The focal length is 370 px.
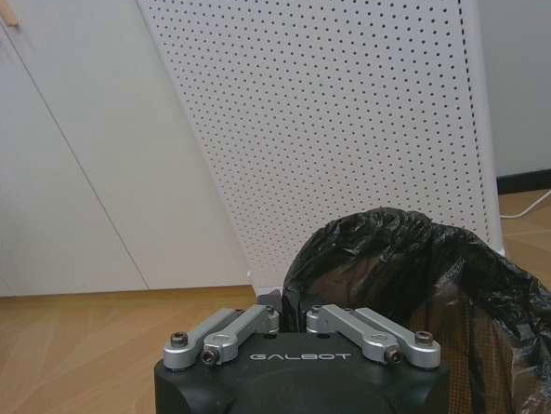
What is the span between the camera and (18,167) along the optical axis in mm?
1074

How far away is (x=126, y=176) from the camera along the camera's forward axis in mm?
941

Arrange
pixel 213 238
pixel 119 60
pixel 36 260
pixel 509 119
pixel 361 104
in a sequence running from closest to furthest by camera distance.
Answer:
pixel 361 104 < pixel 119 60 < pixel 213 238 < pixel 509 119 < pixel 36 260

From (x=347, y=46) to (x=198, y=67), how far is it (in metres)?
0.278

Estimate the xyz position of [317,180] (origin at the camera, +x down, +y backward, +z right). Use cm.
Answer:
(-5.0, -71.5, 8.1)

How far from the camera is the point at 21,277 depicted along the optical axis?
1375mm

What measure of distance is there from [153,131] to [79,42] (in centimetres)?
24.7

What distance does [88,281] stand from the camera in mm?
1227

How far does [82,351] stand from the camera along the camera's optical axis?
3.538 feet

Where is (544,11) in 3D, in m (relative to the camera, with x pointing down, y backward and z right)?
(-0.468, -0.897, 0.647)

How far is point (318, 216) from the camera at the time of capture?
2.463ft

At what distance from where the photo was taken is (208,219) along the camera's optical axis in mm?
909

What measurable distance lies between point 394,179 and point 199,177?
441mm

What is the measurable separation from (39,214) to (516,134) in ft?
4.745

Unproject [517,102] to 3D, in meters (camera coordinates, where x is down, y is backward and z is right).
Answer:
(-0.281, -0.999, 0.653)

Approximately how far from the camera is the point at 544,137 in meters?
1.014

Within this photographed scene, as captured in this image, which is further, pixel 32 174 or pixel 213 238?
pixel 32 174

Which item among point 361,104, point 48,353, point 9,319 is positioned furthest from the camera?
point 9,319

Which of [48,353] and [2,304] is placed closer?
[48,353]

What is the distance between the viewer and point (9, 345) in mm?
1260

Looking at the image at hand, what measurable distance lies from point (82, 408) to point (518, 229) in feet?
3.854

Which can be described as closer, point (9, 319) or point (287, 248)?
point (287, 248)

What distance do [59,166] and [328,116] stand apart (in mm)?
785
